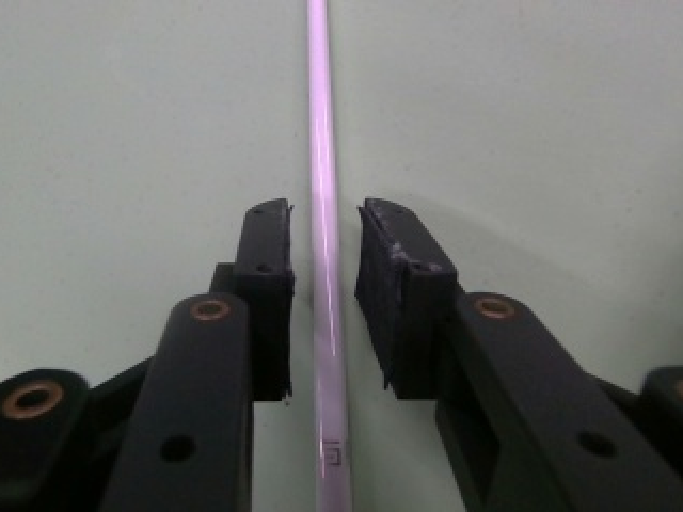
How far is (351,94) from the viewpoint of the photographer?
0.412 feet

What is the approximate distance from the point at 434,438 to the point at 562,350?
43 mm

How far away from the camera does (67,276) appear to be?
13.0 centimetres

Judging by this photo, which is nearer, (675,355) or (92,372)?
(675,355)

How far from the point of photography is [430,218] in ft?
0.363

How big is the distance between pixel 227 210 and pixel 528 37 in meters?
0.088

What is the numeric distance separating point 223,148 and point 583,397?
106 mm

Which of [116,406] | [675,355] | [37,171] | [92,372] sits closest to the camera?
[116,406]

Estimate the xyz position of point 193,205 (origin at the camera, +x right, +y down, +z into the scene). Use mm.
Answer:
(-41, -14, 126)

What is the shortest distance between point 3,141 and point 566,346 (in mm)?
181

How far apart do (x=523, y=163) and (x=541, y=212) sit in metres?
0.012

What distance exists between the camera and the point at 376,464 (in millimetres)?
100

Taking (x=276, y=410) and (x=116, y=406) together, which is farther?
(x=276, y=410)

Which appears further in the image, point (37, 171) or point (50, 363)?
point (37, 171)

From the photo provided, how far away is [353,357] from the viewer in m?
0.107

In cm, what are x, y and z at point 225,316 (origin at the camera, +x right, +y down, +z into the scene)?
(-1.8, 0.9, 6.9)

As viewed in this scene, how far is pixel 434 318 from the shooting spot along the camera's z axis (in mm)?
78

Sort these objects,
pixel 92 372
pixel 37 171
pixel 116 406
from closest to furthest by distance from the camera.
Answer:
pixel 116 406, pixel 92 372, pixel 37 171

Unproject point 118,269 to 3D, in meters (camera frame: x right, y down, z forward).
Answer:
(-0.063, 0.004, 0.126)

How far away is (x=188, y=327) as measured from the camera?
65mm

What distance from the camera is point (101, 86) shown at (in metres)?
0.147

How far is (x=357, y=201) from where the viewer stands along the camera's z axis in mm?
116
